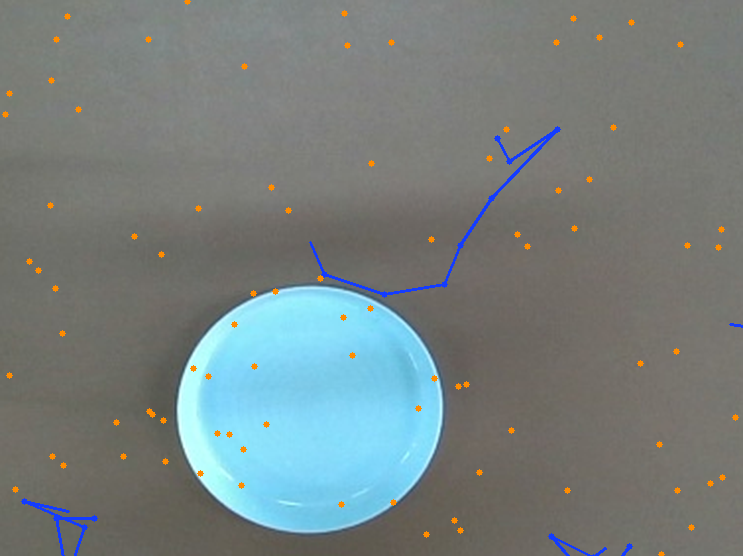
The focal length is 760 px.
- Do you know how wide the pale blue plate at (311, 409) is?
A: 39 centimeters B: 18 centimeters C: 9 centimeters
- B
